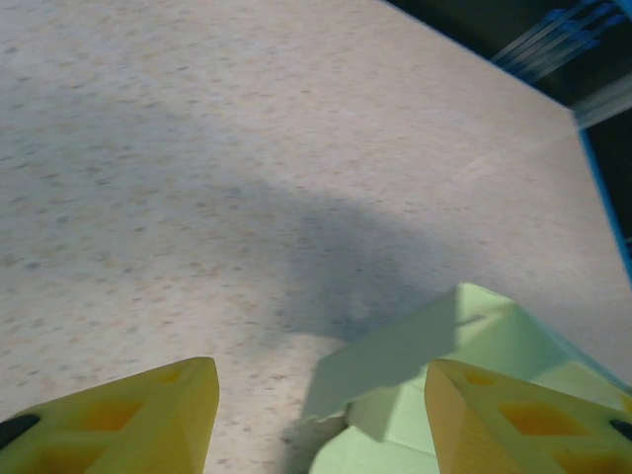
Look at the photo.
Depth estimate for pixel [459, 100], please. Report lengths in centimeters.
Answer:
47.0 centimeters.
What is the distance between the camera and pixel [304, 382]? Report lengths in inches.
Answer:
Around 9.4 inches.
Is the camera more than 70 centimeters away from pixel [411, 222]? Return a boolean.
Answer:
False
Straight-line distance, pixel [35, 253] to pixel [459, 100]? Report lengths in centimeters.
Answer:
I get 45.9 centimeters.
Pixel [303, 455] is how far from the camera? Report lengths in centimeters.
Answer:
Pixel [303, 455] sits about 22.5 centimeters away.
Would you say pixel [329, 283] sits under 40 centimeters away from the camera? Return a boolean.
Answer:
True
